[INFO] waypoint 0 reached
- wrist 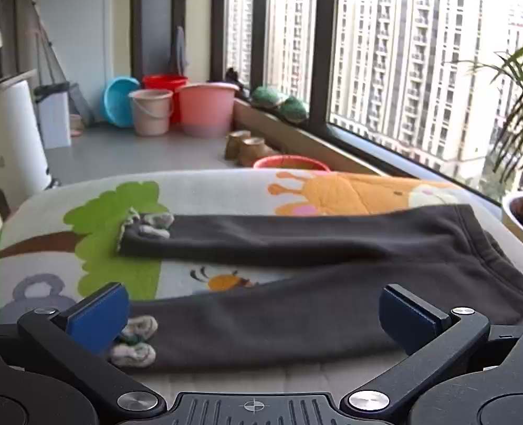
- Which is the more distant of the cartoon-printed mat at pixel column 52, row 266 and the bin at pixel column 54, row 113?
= bin
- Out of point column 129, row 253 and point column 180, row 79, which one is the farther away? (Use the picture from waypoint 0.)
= point column 180, row 79
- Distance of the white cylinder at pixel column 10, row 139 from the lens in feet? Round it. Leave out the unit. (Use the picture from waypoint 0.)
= 2
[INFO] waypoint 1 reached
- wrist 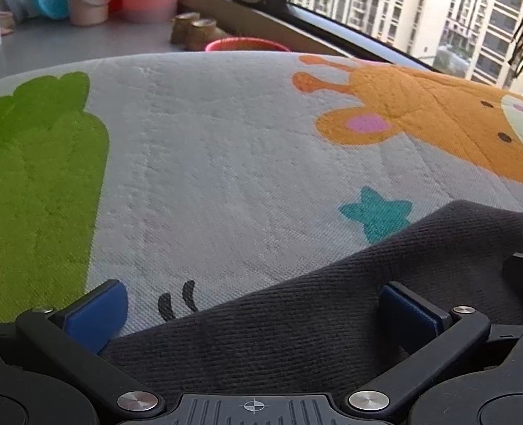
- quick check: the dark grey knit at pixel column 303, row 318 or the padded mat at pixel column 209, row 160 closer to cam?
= dark grey knit
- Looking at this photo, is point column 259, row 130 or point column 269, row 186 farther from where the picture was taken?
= point column 259, row 130
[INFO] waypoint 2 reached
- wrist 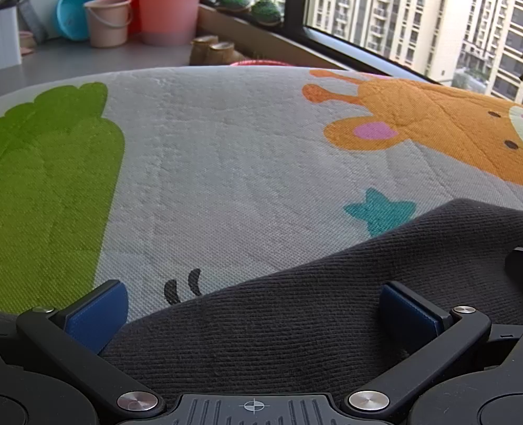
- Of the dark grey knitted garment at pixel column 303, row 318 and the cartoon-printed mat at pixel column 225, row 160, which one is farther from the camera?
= cartoon-printed mat
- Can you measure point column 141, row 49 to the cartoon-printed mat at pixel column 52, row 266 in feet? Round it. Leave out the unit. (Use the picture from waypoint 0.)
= 9
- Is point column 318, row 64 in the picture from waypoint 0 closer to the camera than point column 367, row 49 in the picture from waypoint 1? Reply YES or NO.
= NO.
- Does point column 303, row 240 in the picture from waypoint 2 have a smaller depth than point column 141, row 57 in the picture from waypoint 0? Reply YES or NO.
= YES.
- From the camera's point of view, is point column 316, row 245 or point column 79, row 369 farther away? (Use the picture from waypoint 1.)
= point column 316, row 245
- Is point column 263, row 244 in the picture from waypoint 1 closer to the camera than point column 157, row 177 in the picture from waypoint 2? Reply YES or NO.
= YES.
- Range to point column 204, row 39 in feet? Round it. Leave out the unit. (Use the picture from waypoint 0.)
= 9
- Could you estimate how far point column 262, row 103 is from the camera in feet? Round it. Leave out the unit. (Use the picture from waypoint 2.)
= 1
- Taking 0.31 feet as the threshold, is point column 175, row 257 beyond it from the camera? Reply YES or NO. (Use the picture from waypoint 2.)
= YES.
